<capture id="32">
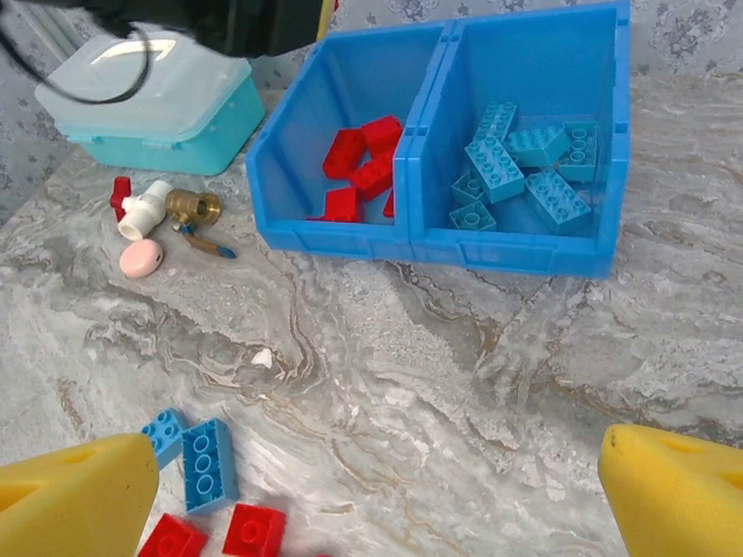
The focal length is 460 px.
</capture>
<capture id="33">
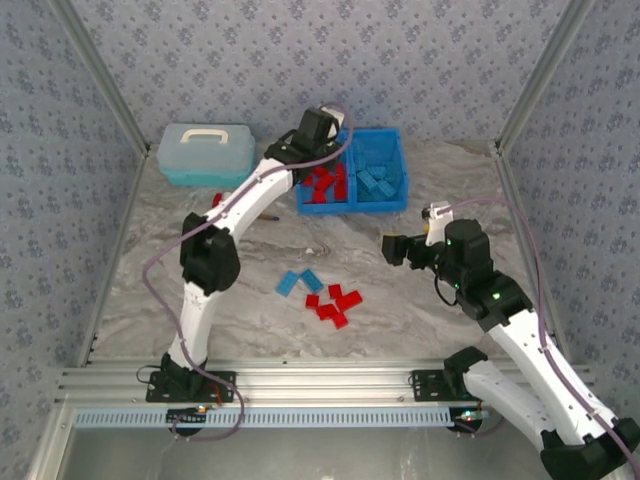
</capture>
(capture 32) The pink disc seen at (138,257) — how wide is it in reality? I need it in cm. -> 4.9 cm
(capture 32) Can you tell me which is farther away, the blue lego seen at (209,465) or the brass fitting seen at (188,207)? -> the brass fitting
